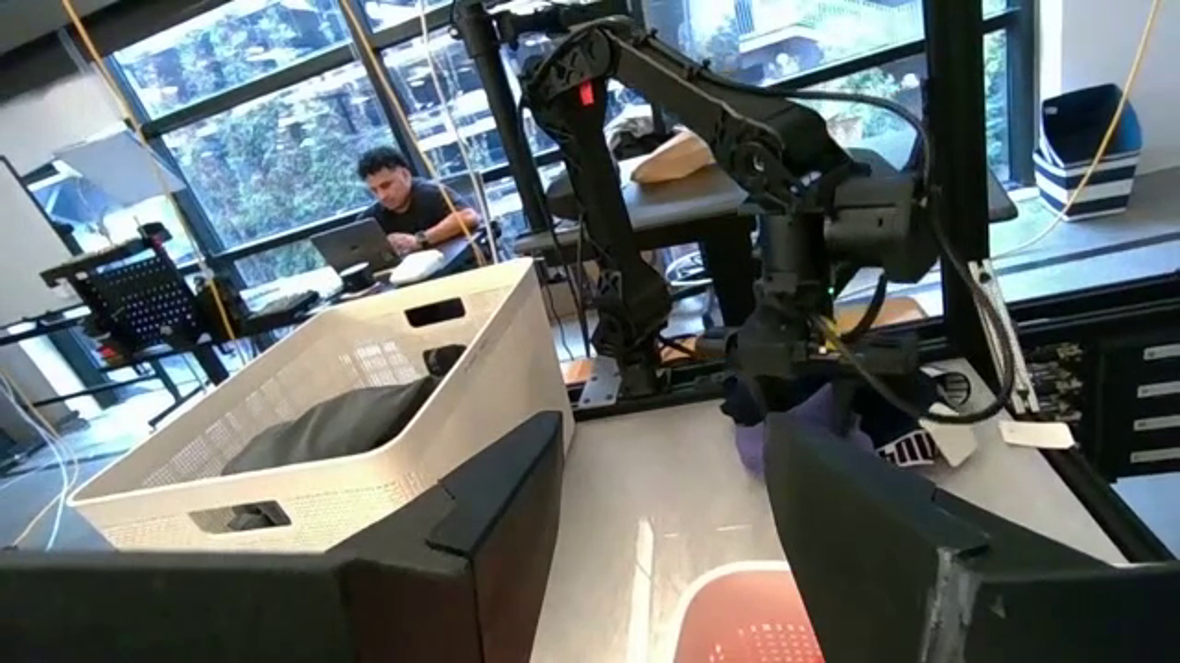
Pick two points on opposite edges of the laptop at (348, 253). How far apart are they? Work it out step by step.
Real size ≈ 25.5 cm
Opposite edges: (326, 261), (385, 240)
Apparent size = √((385 - 326)² + (261 - 240)²) = 63 px
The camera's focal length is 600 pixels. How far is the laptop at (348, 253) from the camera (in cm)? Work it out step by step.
Depth = focal length × real size / apparent size = 600 × 25.5 / 63 = 242.9 cm
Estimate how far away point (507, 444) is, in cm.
9.0
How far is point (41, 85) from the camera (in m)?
3.304
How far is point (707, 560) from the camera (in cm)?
50.9
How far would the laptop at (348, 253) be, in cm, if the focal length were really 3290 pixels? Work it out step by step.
Depth = focal length × real size / apparent size = 3290 × 25.5 / 63 = 1331.7 cm
